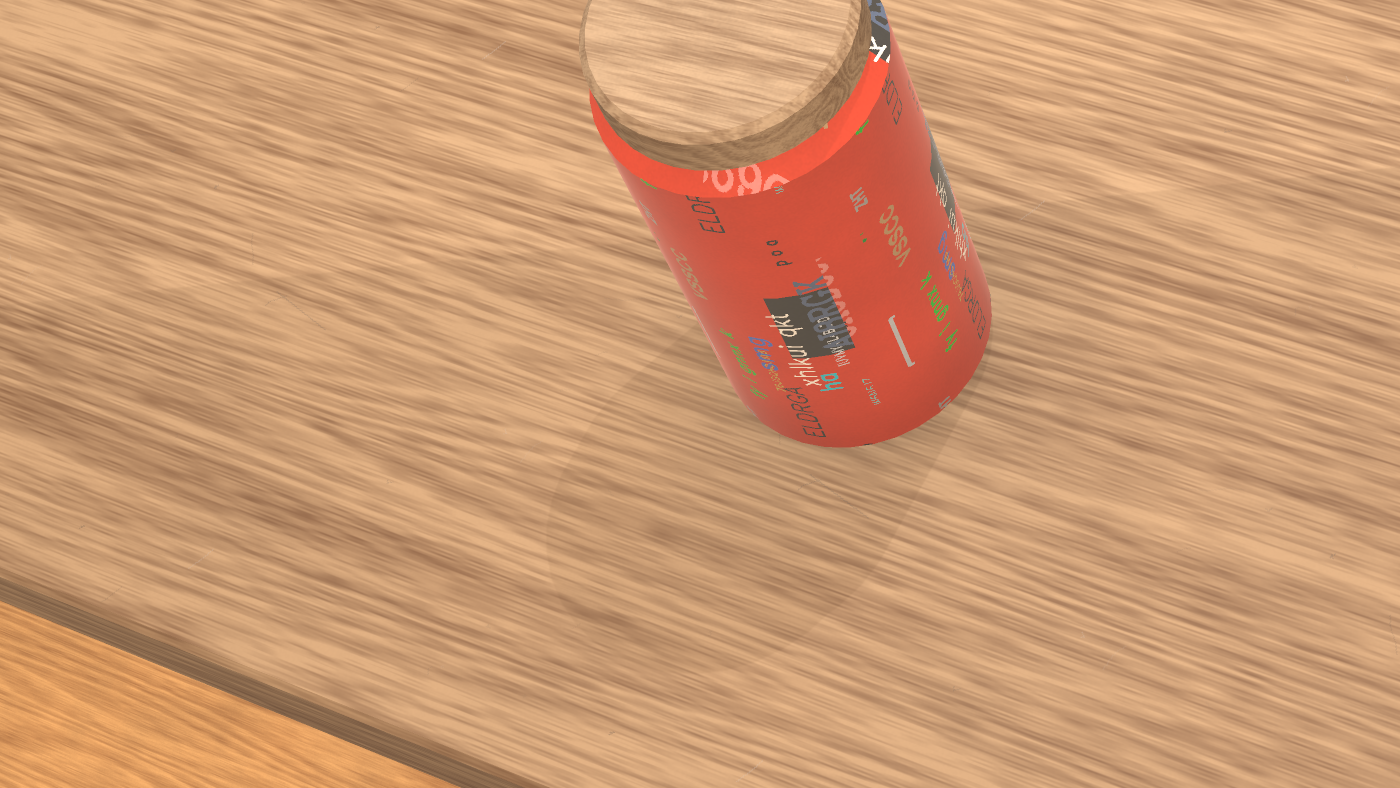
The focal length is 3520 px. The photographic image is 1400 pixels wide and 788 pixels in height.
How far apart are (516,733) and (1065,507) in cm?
14.9

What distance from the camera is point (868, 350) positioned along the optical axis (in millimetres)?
857

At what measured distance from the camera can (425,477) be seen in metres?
0.93

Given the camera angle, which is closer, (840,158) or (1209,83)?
(840,158)

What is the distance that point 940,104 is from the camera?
0.95m

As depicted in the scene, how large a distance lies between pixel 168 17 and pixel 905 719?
327mm

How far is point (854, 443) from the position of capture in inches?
35.20

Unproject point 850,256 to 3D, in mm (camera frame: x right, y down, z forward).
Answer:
(35, -32, 822)

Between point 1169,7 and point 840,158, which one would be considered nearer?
point 840,158

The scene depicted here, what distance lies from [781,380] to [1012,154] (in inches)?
4.22

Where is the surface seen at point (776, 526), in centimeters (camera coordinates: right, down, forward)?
(2.0, 3.4, 89.8)

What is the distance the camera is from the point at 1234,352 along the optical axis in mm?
887

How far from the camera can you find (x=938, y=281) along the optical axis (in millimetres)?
858

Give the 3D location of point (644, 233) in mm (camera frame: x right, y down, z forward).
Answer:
(-15, -43, 951)

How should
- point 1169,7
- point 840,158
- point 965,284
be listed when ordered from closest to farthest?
point 840,158 → point 965,284 → point 1169,7

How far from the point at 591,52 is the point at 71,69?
284 millimetres

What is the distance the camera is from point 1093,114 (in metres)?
0.93

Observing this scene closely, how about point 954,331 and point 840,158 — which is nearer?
point 840,158

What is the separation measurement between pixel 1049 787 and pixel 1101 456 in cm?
8.9

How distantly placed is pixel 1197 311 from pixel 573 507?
6.63 inches

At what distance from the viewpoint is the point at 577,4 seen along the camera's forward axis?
3.261 feet

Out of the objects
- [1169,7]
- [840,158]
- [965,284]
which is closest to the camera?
[840,158]

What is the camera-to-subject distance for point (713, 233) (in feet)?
2.65
